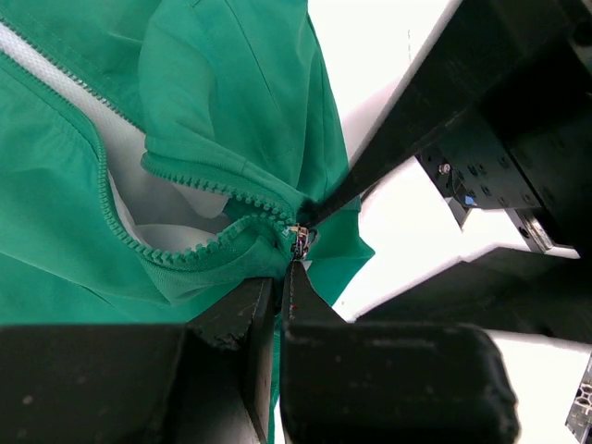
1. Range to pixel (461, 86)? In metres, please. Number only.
0.089
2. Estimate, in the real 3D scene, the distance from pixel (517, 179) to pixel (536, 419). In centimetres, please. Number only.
55.2
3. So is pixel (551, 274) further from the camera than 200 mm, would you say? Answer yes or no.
no
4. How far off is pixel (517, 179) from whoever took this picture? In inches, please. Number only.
4.8
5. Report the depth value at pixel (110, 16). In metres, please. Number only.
0.241
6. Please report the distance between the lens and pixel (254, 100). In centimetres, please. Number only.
24.1
